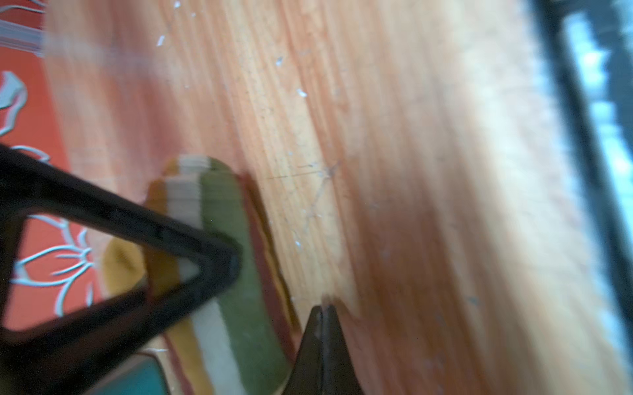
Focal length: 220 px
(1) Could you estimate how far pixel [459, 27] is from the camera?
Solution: 0.061 metres.
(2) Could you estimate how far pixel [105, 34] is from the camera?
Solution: 0.226 metres.
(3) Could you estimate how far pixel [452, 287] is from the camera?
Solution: 0.072 metres.
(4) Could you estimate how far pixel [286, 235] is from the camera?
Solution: 0.114 metres.
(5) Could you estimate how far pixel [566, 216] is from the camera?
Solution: 0.055 metres.
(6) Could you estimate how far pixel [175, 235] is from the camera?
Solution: 0.076 metres.
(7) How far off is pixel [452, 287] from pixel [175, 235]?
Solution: 0.094 metres.
